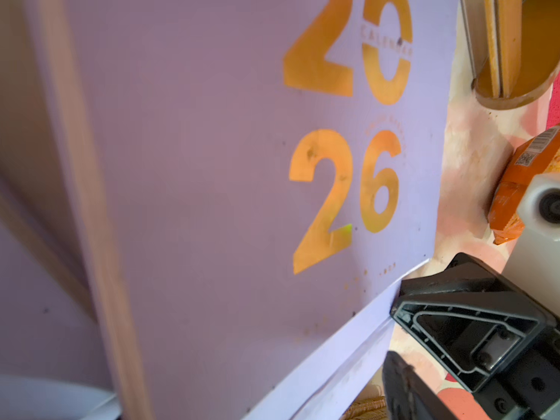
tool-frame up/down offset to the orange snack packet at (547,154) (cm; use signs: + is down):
-2.5
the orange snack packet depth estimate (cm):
27.5
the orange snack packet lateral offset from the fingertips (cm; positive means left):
-29.0
